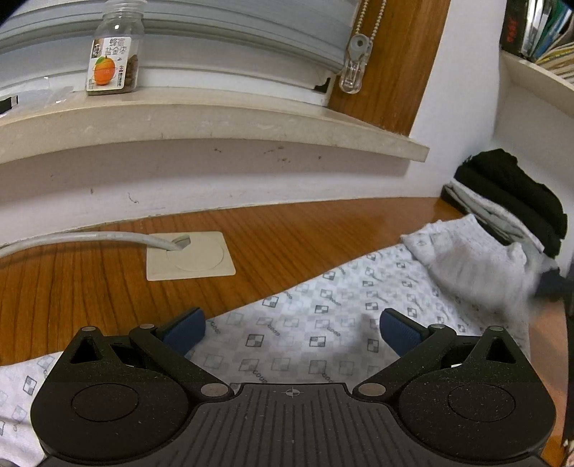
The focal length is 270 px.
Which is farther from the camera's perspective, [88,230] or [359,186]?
[359,186]

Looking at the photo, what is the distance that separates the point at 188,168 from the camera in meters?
0.224

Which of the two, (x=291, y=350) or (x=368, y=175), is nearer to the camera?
(x=291, y=350)

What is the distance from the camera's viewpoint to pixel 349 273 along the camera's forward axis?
8.46 inches

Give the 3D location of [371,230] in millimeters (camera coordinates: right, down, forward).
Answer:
(94, -16, 324)

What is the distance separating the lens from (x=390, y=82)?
298mm

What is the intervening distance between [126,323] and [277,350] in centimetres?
9.4

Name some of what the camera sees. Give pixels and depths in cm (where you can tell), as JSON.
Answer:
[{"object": "grey cable", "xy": [90, 239]}, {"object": "wooden table", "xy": [108, 287], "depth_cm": 15.1}, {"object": "bottle", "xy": [115, 54], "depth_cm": 13.3}, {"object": "beige cable plate", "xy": [190, 255]}, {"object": "window sill", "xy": [215, 119]}]

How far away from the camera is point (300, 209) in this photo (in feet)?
1.040

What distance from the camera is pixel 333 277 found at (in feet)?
0.680

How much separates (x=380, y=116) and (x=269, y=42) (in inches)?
6.90

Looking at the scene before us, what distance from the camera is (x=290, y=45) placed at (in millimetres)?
259

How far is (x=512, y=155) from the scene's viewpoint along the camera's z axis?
1.947 feet

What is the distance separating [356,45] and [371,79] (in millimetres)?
54

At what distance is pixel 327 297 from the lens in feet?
0.614

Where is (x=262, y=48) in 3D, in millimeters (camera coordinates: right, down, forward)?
(-37, -226, 253)

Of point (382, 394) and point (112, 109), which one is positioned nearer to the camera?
point (382, 394)

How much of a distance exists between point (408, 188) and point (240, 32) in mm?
406
